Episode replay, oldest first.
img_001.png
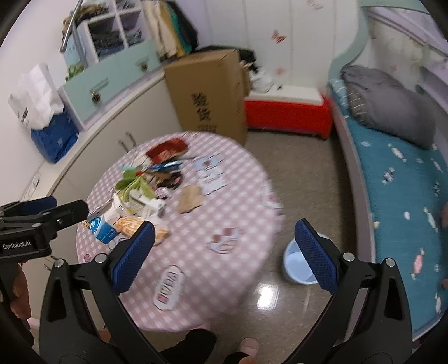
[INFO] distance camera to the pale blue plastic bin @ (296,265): 78.7 cm
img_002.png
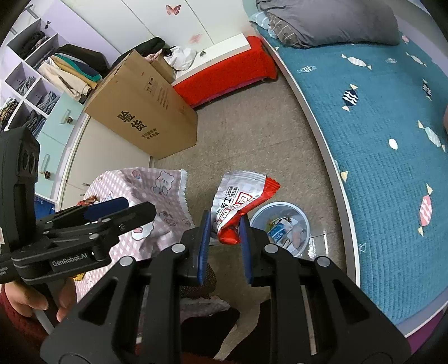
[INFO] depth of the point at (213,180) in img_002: 113.1 cm
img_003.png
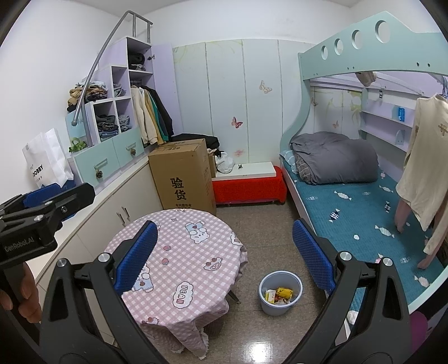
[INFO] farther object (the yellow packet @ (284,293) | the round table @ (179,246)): the yellow packet
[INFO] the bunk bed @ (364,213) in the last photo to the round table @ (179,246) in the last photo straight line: 121.0 cm
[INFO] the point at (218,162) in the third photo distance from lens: 181.3 cm
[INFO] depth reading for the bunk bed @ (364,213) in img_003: 91.3 cm
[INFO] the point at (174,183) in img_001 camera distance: 40.0 cm
